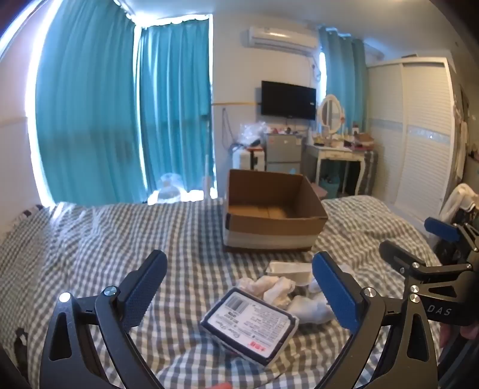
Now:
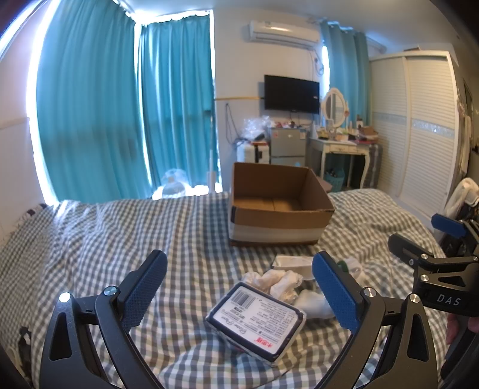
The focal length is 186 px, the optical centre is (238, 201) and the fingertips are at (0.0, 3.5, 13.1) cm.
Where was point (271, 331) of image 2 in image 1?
[264, 336]
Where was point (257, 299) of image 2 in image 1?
[250, 304]
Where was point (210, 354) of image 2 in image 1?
[205, 358]
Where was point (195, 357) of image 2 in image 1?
[190, 360]
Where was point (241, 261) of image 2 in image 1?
[235, 267]
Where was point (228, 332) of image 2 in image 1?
[222, 336]
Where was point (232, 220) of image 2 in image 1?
[227, 226]
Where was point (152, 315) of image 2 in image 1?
[148, 319]
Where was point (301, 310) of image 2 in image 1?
[293, 315]
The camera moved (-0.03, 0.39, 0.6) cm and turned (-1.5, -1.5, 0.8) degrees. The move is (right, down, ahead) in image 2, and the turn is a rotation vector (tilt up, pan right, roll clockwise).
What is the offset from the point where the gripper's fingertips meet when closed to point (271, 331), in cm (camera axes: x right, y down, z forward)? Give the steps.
Match in image 1: (264, 336)
Lens distortion: too large to triangulate
Depth by eye: about 18.3 cm
Right of the camera: about 4.1 cm
Down from the camera: about 15.9 cm
Offset = (right, down, depth) - fingertips = (4.1, 15.9, 18.3) - (0.0, 3.5, 13.1) = (4.1, 12.4, 5.2) cm
Between the fingers? no
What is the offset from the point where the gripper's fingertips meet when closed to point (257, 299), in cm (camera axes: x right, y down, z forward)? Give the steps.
Match in image 1: (250, 304)
Lens distortion: too large to triangulate
Depth by eye: about 22.9 cm
Right of the camera: about 2.6 cm
Down from the camera: about 13.4 cm
Offset = (right, down, depth) - fingertips = (2.6, 13.4, 22.9) - (0.0, 3.5, 13.1) = (2.6, 9.9, 9.8) cm
Between the fingers? no
